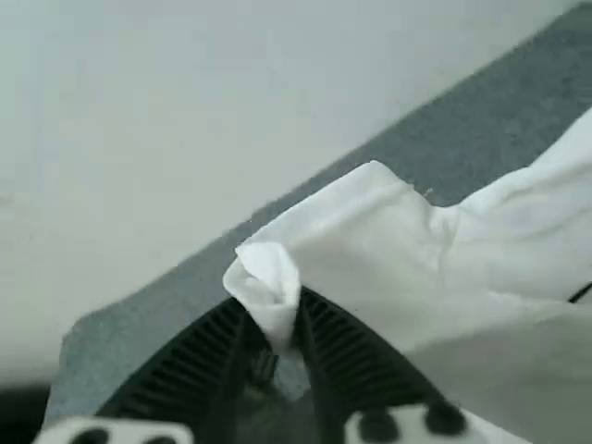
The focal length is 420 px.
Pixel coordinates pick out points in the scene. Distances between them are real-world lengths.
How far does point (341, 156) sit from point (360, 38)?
0.141 meters

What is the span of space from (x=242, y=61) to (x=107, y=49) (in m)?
0.129

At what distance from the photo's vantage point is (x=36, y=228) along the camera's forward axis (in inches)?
19.81

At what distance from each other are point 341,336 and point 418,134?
16.94 inches

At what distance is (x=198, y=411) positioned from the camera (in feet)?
0.267

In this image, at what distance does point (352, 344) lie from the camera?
3.92 inches

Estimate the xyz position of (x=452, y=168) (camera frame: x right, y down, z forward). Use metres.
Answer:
(0.163, -0.055, 0.430)

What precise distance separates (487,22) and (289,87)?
23.2cm

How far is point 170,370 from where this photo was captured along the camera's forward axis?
0.092 meters

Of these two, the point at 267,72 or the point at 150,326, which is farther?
the point at 150,326

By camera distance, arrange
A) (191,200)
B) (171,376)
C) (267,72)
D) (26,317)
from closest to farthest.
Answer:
1. (171,376)
2. (267,72)
3. (191,200)
4. (26,317)

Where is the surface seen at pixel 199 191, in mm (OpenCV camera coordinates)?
(-118, -38, 521)

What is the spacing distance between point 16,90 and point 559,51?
1.825 ft

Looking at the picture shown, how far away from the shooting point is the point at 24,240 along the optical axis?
1.671 ft

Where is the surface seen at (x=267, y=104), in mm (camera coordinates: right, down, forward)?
(-30, -132, 466)

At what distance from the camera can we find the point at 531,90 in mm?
438

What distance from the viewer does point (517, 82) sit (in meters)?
0.456

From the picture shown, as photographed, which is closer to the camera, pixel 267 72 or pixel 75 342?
pixel 267 72

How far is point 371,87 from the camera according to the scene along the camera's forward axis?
48.2cm

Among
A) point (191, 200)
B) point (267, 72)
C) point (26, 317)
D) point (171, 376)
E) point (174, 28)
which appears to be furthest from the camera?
point (26, 317)

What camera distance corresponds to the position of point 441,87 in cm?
49.9

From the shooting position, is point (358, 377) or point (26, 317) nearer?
point (358, 377)

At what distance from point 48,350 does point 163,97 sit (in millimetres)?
465
